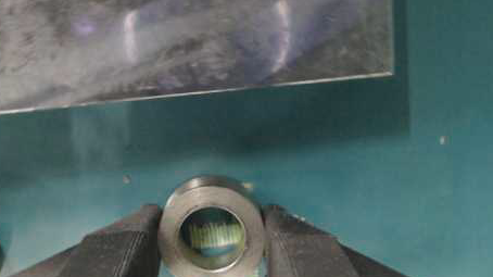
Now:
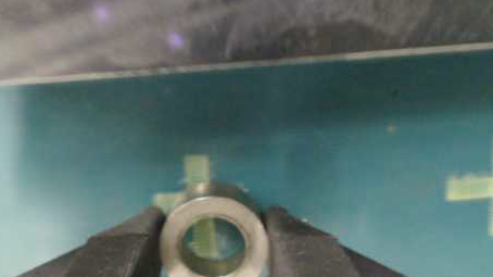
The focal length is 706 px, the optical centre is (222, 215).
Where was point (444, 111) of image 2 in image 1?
[175, 160]
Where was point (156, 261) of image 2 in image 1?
on the gripper
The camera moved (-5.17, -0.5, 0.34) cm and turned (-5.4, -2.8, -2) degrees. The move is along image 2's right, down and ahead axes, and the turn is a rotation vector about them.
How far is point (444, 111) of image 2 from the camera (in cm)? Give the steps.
Match in image 1: (175, 160)
Lens distortion: small
Corrected for the turn = (175, 160) rotated by (5.4, 2.8, 2) degrees = (212, 92)
Disparity in x = 212 - 444 = -232 px
Pixels from centre = 212 - 222 = -10 px
Depth = (focal length * move right - pixels from centre * move ahead) / disparity = (706 * (-5.17) - (-10) * 0.34) / (-232) = (-3650.02 - (-3.4)) / (-232) = -3646.62 / (-232) = 15.7 cm
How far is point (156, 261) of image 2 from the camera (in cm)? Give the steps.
Match in image 1: it moves with the camera, so can't triangulate
Depth ≈ 14.4 cm
